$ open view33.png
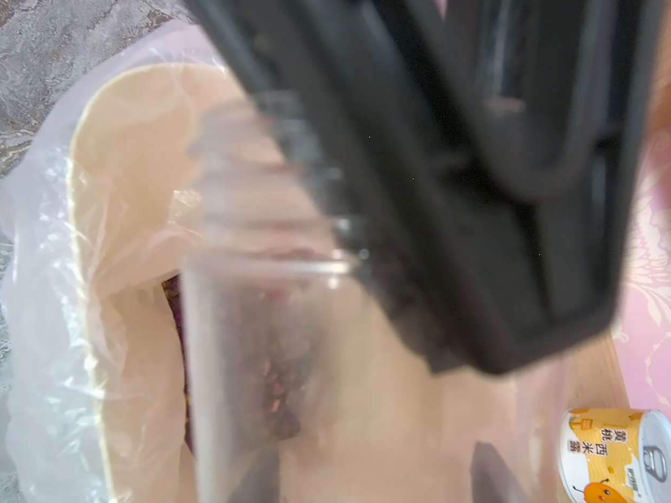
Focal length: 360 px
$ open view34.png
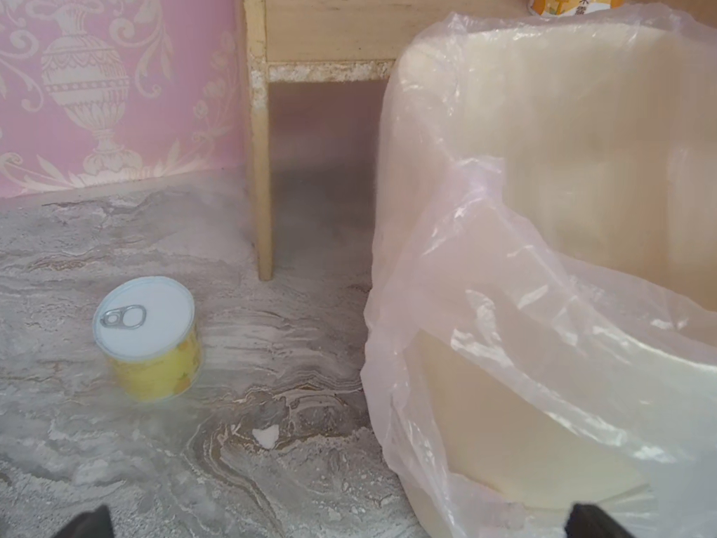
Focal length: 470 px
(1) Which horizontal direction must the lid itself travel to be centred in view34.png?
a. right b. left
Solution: a. right
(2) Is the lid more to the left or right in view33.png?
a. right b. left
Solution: a. right
